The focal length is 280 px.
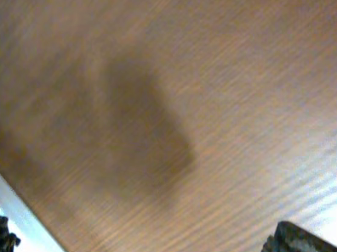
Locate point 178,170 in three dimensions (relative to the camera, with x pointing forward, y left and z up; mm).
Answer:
(145, -5, -24)

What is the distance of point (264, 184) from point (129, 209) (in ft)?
0.233

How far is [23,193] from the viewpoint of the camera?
0.508 feet

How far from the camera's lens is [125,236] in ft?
0.497

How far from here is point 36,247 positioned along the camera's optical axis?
0.454ft

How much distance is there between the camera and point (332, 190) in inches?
5.40

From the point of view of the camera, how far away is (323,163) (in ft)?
0.449

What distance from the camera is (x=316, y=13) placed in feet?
0.432

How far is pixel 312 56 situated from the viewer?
13.4 centimetres

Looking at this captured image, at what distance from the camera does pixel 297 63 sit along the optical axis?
13.4 cm

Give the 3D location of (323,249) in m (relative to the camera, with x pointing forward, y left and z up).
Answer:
(0.073, -0.040, -0.032)

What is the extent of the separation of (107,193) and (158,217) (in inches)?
1.22

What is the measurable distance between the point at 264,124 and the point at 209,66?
0.039 meters

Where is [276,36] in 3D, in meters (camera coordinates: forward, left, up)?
(0.134, -0.050, 0.042)

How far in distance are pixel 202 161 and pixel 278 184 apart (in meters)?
0.038

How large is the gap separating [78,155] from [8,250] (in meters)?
0.066

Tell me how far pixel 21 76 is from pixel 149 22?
0.255 feet

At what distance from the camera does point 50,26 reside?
0.145 meters
